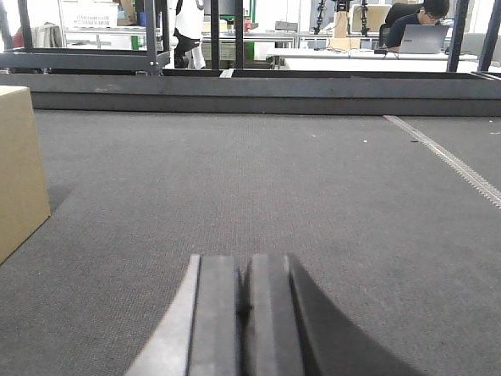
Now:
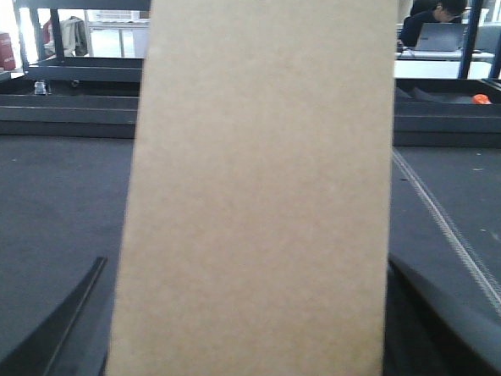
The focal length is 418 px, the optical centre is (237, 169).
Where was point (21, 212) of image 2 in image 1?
out of view
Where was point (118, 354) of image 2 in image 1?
out of view
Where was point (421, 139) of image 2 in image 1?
[425, 108]
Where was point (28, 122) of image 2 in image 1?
out of view
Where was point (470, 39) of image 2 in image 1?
[460, 30]
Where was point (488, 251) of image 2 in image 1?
out of view
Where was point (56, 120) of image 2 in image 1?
hidden
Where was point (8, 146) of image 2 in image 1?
out of view
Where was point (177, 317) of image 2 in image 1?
out of view
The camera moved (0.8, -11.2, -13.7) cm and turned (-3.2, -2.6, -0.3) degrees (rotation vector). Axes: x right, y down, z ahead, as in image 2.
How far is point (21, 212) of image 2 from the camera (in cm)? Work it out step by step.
Match in image 1: out of view, so can't triangulate
Estimated depth: about 76.8 cm
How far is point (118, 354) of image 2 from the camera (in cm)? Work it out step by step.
Match in image 1: out of view, so can't triangulate
Estimated depth: about 8.6 cm
